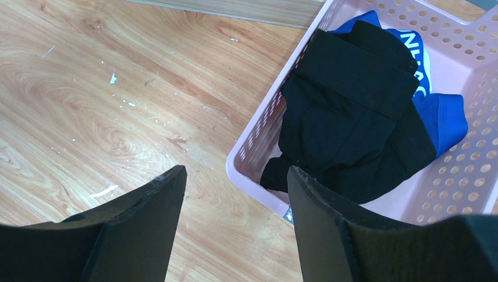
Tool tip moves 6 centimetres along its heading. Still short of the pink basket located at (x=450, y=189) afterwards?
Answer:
no
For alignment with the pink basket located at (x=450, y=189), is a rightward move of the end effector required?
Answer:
yes
